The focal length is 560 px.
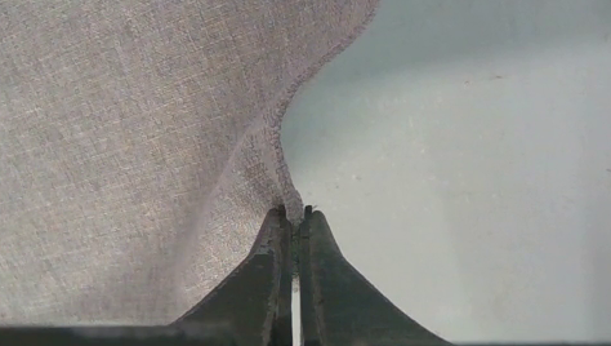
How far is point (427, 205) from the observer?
0.654 feet

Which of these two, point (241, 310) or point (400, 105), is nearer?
point (241, 310)

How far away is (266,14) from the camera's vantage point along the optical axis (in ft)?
0.591

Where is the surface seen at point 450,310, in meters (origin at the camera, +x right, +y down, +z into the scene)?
(0.057, 0.054, 0.218)

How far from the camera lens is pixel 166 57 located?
0.642ft

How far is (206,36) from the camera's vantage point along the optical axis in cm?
18.9

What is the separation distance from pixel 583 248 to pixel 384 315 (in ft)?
0.458

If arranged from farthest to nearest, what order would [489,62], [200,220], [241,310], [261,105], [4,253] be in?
[4,253], [200,220], [261,105], [489,62], [241,310]

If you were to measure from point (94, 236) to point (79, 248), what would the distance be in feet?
0.042

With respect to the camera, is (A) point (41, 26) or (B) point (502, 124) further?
(A) point (41, 26)

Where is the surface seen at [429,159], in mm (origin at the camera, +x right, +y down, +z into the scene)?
(43, -5, 191)

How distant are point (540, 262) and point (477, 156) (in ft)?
0.156

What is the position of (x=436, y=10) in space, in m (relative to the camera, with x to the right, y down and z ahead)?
(0.040, -0.049, 0.167)

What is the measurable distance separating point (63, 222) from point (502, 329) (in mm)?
190

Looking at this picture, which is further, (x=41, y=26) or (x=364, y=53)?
(x=41, y=26)

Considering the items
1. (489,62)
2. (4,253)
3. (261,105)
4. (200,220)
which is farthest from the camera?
(4,253)

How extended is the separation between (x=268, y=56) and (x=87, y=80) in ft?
0.242

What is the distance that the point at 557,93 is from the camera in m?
0.170

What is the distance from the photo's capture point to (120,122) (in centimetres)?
21.4

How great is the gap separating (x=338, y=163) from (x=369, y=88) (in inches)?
1.21

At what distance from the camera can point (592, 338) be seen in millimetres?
209

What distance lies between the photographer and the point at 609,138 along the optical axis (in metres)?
0.173

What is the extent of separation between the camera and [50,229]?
0.251 m
